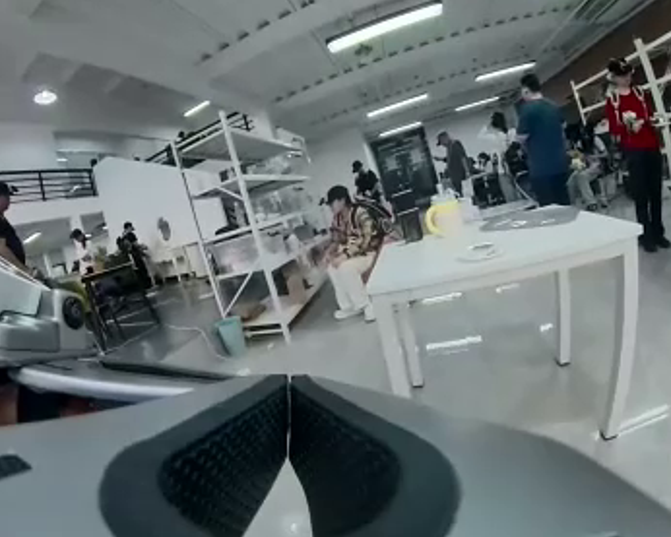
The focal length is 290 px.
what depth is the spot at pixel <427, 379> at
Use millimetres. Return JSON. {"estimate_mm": 1567}
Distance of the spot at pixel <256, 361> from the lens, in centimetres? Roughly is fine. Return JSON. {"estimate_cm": 217}
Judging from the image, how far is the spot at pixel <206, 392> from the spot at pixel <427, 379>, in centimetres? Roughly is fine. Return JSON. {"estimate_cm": 167}
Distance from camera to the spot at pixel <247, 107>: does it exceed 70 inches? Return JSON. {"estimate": true}
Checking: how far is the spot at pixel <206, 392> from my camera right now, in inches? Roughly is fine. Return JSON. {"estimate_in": 4}
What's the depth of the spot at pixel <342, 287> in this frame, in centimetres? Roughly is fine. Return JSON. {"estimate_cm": 254}
